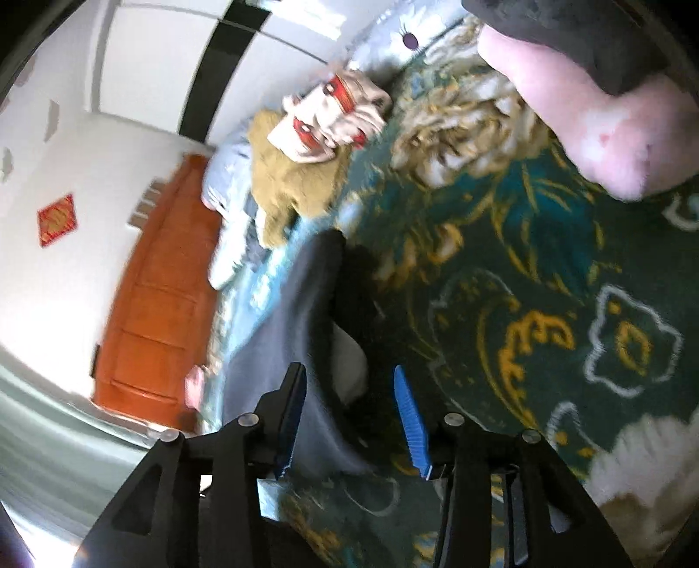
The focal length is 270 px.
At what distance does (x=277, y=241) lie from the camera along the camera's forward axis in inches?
20.44

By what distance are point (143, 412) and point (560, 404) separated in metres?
1.454

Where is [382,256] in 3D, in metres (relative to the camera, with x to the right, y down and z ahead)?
(0.029, -0.038, 0.226)

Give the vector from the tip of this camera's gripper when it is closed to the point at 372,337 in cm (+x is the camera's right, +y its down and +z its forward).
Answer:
(1.8, -0.8, 7.5)

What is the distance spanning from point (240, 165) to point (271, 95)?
2.717ft

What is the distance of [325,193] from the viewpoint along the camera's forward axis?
1.275 feet

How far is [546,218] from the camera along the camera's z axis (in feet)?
0.346

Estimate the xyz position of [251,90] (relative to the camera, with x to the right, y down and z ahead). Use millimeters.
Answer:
(-624, -1357, 1246)

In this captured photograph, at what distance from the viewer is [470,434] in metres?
0.068

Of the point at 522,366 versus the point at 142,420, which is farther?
the point at 142,420

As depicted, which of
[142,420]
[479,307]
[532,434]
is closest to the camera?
[532,434]

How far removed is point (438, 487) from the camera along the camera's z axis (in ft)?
0.378

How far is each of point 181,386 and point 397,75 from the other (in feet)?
4.644

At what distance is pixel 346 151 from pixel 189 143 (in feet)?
6.494

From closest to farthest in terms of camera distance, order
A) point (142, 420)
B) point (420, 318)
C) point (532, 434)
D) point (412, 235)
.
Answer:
point (532, 434)
point (420, 318)
point (412, 235)
point (142, 420)

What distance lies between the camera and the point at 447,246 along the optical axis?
6.42 inches

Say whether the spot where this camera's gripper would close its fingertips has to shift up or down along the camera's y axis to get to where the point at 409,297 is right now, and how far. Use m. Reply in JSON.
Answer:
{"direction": "up", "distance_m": 0.038}

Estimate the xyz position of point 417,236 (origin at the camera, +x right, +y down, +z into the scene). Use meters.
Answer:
(0.052, -0.048, 0.192)

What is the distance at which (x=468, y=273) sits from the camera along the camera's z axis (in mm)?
143

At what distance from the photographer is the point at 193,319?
1204 mm

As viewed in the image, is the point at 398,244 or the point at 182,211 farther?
the point at 182,211

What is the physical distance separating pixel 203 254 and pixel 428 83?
1.407 metres

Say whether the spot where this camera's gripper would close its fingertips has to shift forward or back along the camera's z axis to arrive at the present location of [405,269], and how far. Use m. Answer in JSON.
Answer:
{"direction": "forward", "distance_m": 0.064}

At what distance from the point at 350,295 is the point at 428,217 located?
0.101m

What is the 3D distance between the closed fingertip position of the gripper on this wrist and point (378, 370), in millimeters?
62

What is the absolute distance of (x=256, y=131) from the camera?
50.4 centimetres

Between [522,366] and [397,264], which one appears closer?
[522,366]
